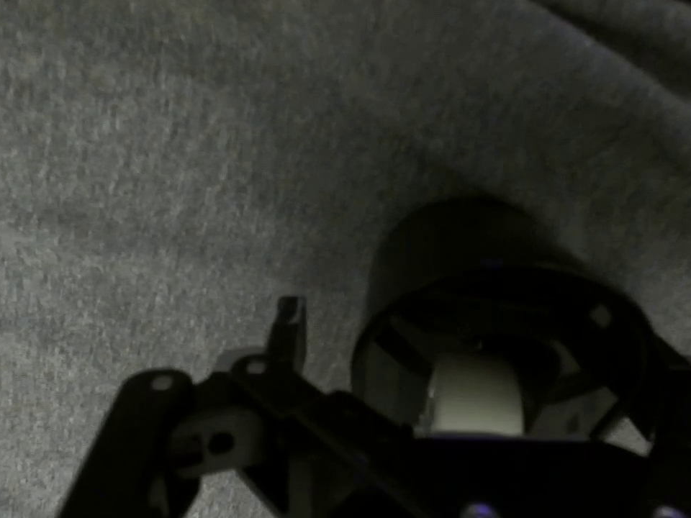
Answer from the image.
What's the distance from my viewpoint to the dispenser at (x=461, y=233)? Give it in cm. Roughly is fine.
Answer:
approximately 15 centimetres
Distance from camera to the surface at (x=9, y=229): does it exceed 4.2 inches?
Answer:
yes
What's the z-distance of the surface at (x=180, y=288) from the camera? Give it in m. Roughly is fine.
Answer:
approximately 0.19 metres
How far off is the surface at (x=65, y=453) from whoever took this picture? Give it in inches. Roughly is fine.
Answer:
approximately 9 inches
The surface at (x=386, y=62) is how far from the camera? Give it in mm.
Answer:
approximately 154 millimetres
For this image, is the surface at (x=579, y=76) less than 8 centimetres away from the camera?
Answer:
no
